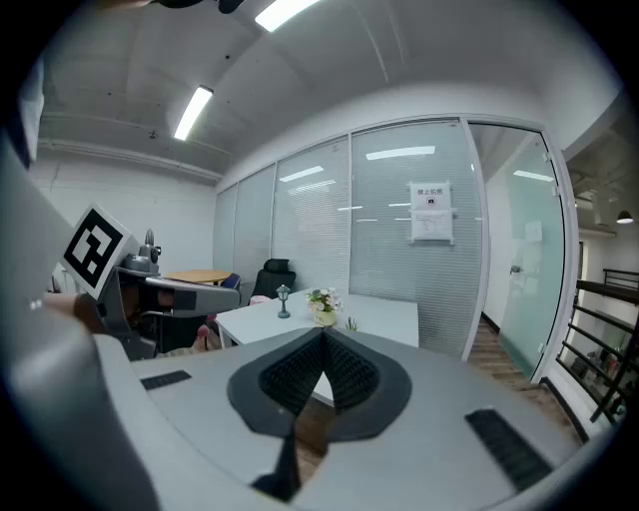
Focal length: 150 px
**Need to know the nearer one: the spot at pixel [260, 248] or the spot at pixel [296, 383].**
The spot at pixel [296, 383].

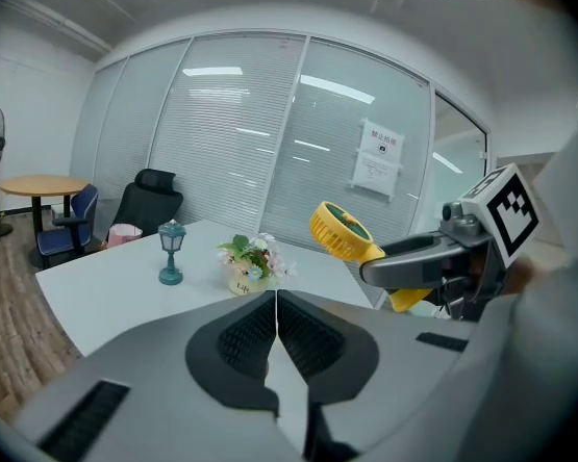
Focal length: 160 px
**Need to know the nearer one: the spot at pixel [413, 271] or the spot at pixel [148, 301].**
The spot at pixel [413, 271].

